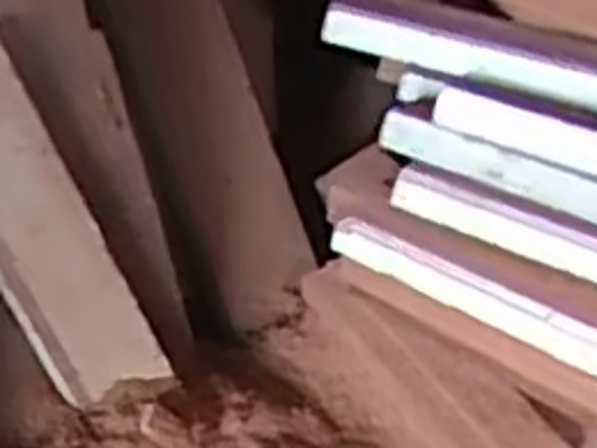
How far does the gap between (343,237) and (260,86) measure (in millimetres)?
383

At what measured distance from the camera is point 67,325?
149.1cm

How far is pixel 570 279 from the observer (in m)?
1.531

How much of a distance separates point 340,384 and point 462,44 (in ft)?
1.521

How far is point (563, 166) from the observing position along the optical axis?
5.318ft

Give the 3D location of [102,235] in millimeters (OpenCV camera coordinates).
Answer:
(-232, 14, 1508)

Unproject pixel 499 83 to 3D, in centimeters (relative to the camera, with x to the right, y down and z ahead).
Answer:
(25.5, -17.8, 167.5)

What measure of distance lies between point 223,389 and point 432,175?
0.371 metres

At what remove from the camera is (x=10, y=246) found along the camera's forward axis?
1427 mm

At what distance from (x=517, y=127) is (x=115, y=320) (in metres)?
0.548

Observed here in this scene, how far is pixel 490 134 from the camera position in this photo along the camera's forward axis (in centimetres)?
160.5

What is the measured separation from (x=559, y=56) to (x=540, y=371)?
44.7 centimetres

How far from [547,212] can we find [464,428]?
0.919 feet

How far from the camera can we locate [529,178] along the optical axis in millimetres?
1607

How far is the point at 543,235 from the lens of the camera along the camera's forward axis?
1.567 metres

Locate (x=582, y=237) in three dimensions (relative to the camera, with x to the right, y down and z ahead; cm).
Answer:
(33.8, 1.7, 156.9)

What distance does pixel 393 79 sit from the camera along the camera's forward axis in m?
1.704

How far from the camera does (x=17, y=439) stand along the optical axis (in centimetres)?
140.9
